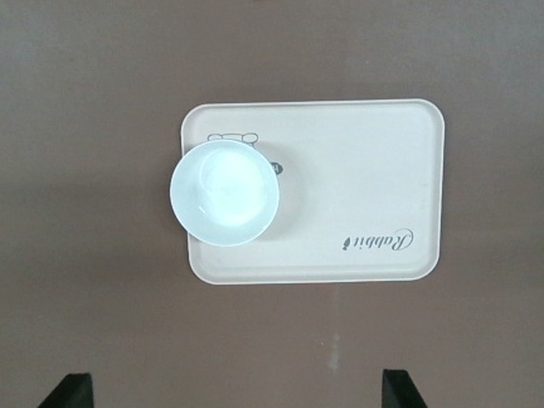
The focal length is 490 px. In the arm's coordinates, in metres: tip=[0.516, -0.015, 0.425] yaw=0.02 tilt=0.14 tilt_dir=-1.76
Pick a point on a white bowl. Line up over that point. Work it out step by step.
White bowl: pixel (223, 190)
Going straight down, the gripper lands at: (271, 177)
Offset right in the image ~ -0.056 m
Offset up in the image ~ -0.022 m
Image right, in the arm's axes = (cos(yaw), sin(yaw)) = (cos(0.02), sin(0.02)) = (1.000, 0.020)
Image up, in the arm's axes = (-sin(yaw), cos(yaw)) = (-0.020, 1.000)
Move = offset right * image right + offset up * image up = -0.056 * (1.000, 0.020) + (-0.022) * (-0.020, 1.000) = (-0.056, -0.023) m
Target = tip + move = (0.516, -0.015) + (-0.056, -0.023) = (0.460, -0.038) m
Length of the move = sqrt((-0.056)**2 + (-0.023)**2) = 0.061 m
Lined up already (within 0.02 m)? 0.061 >= 0.02, so no
